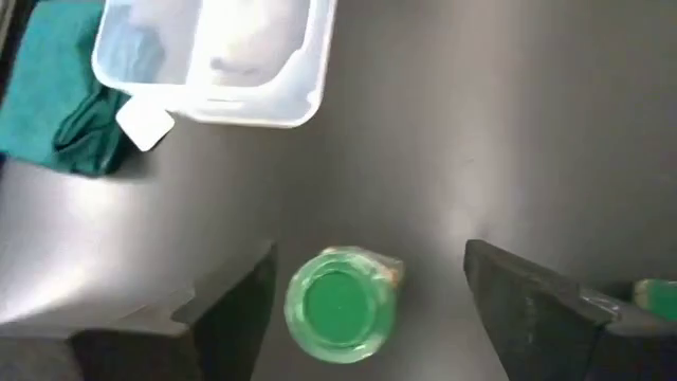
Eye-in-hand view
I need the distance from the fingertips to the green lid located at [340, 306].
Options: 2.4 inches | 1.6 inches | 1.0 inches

1.6 inches

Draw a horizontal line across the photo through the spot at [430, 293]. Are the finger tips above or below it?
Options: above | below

above

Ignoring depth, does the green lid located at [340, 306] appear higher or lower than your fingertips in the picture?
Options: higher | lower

lower

